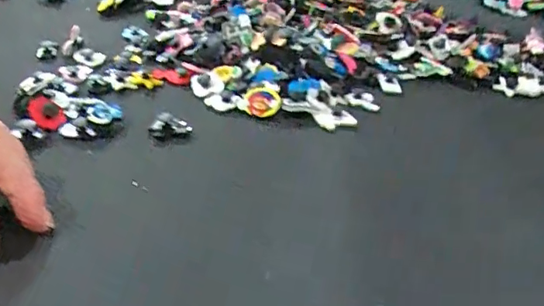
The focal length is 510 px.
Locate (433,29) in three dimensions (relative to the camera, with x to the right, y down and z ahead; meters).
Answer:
(0.177, -0.135, 0.576)

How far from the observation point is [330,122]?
0.390 m

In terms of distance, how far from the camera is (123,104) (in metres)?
0.371

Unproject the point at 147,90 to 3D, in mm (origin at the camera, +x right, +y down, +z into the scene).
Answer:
(-98, -49, 402)

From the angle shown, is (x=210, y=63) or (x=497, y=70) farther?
(x=497, y=70)

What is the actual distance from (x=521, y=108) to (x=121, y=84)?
0.344m

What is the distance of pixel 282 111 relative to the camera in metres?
0.394

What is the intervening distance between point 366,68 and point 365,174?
119mm

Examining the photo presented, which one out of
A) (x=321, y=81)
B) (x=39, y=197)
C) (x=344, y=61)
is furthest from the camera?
(x=344, y=61)

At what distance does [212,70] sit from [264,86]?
0.052 meters

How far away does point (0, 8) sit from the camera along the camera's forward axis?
0.566 metres

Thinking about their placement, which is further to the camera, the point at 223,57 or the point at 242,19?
the point at 242,19

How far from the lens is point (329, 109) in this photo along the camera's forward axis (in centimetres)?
40.3

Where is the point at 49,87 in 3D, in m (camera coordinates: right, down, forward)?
(-0.170, -0.050, 0.388)

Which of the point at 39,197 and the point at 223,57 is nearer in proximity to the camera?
the point at 39,197

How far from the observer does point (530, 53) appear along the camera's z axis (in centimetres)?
52.5

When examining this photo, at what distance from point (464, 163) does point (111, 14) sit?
387 mm

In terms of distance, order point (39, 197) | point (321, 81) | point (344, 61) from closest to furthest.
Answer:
point (39, 197)
point (321, 81)
point (344, 61)

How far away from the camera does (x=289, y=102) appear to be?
1.304ft

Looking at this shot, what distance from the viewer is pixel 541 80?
0.494m

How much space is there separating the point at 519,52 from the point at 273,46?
0.842ft

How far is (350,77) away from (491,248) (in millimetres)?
194

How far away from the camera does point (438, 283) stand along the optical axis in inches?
18.23
